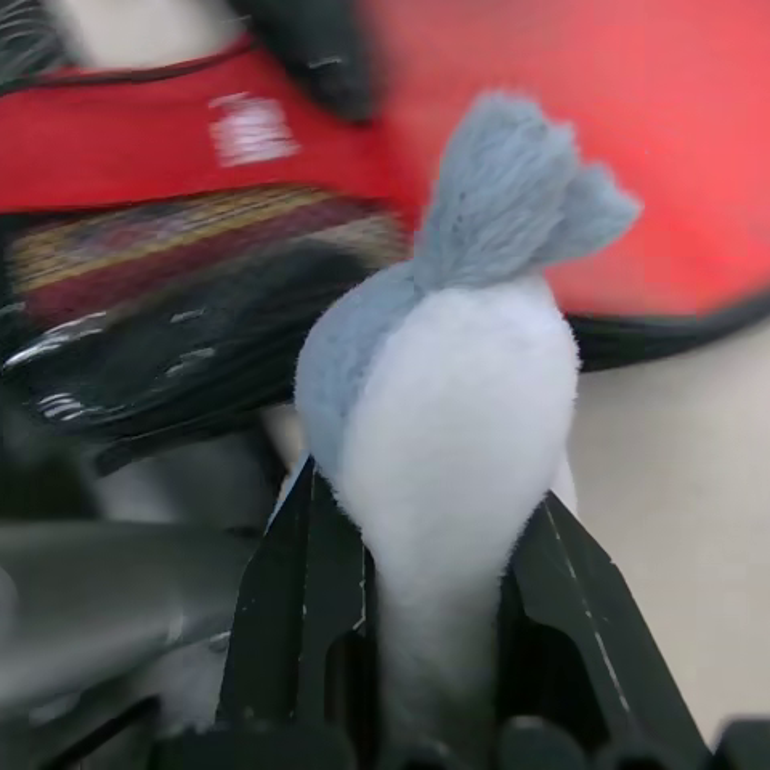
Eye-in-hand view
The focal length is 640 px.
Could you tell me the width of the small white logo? 0.022 m
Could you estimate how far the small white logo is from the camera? 0.195 m
